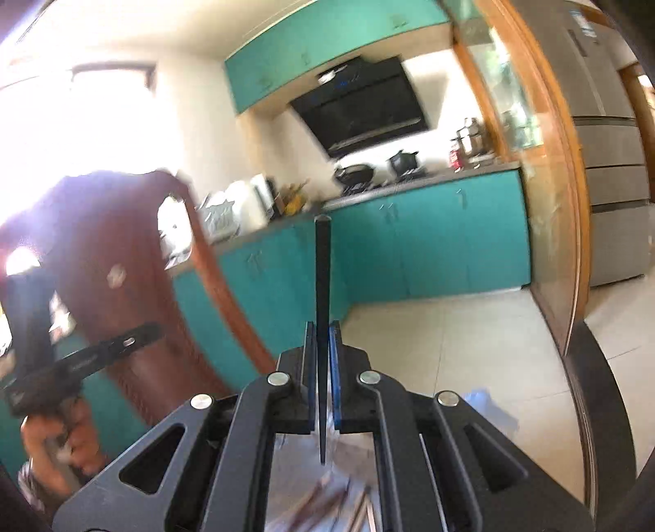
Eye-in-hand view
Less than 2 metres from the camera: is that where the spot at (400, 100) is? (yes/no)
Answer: yes
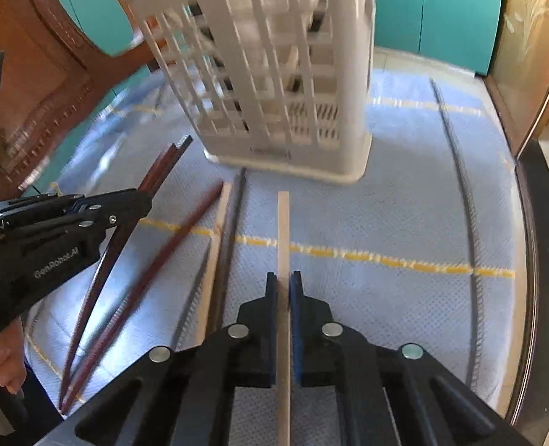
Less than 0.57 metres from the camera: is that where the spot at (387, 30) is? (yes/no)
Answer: no
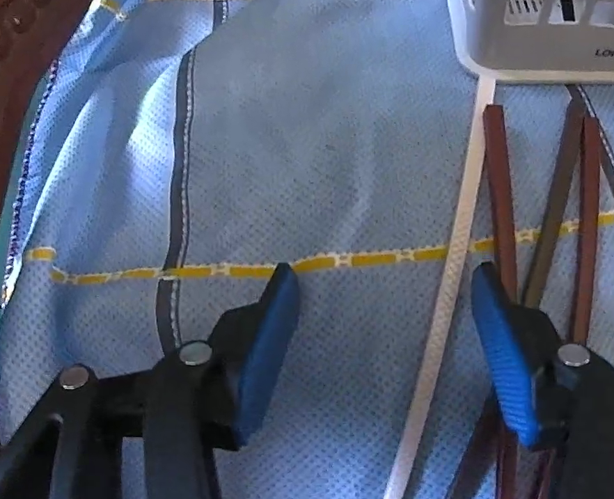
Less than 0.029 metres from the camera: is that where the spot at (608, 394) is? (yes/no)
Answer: no
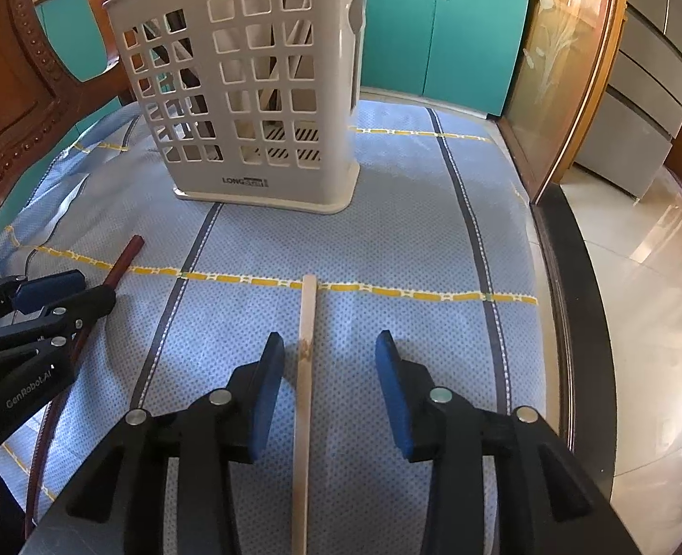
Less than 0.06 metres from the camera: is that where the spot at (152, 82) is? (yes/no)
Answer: no
